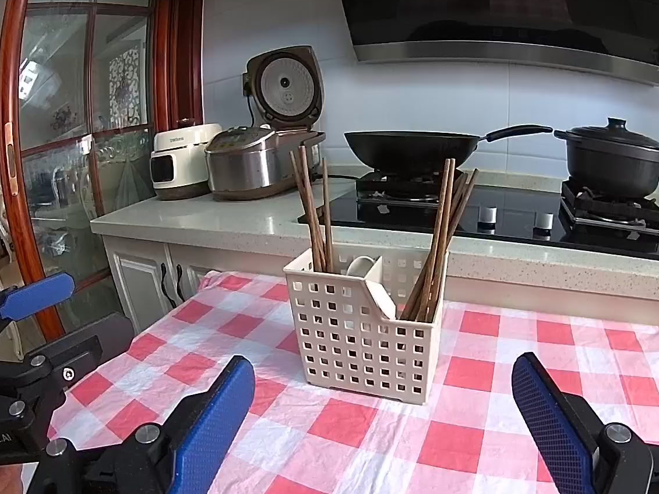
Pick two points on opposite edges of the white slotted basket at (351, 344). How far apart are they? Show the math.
True size ≈ 14.9 cm
Edge pixels: (292, 314), (440, 329)
Size in pixels = √((440 - 292)² + (329 - 314)²) = 149 px
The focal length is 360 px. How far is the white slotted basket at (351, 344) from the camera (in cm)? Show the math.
Distance = focal length × true size / size in pixels = 360 × 14.9 / 149 = 36.0 cm
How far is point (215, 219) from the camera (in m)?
0.749
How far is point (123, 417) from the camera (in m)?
0.316
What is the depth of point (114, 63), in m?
0.957
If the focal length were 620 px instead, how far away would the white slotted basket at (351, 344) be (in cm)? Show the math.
Distance = focal length × true size / size in pixels = 620 × 14.9 / 149 = 62.0 cm
